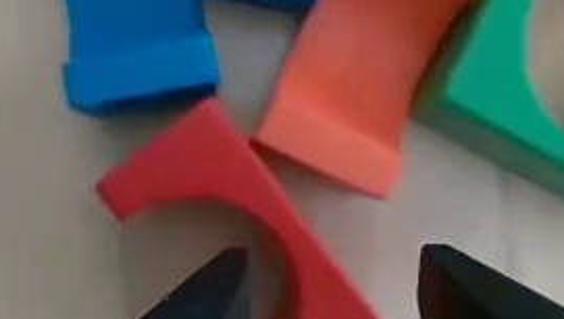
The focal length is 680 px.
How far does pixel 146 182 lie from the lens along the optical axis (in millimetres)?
127

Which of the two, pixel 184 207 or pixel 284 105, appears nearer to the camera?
pixel 284 105

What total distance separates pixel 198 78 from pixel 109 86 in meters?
0.018

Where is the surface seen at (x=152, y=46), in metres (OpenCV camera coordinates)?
(-0.026, -0.022, 0.133)

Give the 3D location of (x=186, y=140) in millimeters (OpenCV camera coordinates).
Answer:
(-18, -3, 126)

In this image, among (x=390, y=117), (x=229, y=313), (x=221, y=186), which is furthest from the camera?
(x=390, y=117)

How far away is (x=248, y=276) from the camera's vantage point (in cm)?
9.5

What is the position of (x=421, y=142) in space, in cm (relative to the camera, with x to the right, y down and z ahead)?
(3.4, -0.4, 16.5)

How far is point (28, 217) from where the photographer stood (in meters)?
0.155

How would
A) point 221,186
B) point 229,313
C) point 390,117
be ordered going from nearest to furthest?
point 229,313, point 221,186, point 390,117

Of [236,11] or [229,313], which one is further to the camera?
[236,11]

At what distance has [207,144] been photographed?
12.7 cm

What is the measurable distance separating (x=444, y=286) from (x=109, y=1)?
3.51 inches

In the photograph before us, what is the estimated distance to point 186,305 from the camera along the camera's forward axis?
0.082 meters

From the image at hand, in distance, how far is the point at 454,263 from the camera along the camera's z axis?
0.098 m

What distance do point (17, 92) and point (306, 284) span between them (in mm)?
81

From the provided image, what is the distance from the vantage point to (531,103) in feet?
0.449

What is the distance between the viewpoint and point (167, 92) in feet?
0.447

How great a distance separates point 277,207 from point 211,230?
35 mm

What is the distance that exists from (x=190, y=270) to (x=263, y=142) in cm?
4.5

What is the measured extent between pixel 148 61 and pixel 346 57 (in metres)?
0.043

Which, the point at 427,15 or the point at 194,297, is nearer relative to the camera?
the point at 194,297

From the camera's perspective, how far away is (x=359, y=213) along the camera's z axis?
163 mm
